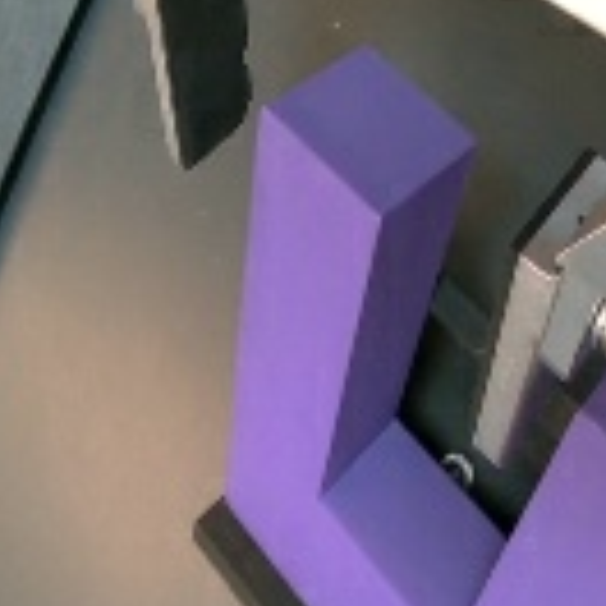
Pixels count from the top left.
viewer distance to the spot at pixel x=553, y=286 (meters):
0.108
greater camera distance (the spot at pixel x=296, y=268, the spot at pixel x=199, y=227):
spot at pixel x=199, y=227
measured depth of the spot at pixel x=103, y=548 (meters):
0.259
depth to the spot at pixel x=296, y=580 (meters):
0.189
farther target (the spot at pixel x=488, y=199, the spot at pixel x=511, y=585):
spot at pixel x=488, y=199
